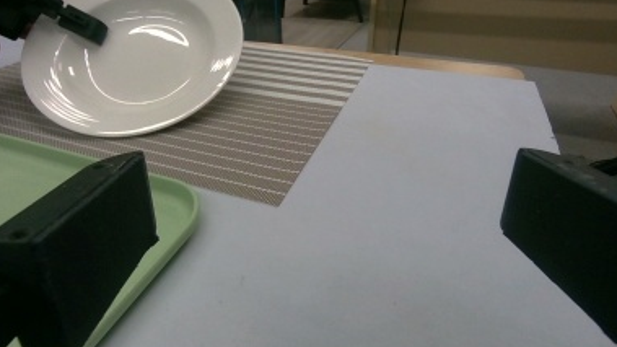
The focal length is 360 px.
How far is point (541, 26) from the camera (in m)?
1.297
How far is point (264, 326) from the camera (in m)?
0.169
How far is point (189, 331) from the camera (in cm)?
16.8
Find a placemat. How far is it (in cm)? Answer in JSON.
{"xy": [284, 127], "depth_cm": 31.9}
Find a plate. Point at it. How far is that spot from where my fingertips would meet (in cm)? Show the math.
Where the fingertips would meet: at (330, 189), depth ≈ 11.2 cm
Plate: at (135, 54), depth ≈ 35.9 cm
Forward = object depth - fingertip depth = 35.9 - 11.2 = 24.7 cm
Right of the fingertips ≈ -17.8 cm
Down from the fingertips ≈ -12.4 cm
Distance = sqrt(forward^2 + right^2 + down^2) = sqrt(24.7^2 + (-17.8)^2 + (-12.4)^2) = 32.9 cm
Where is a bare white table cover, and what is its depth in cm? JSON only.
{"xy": [412, 219], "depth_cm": 22.3}
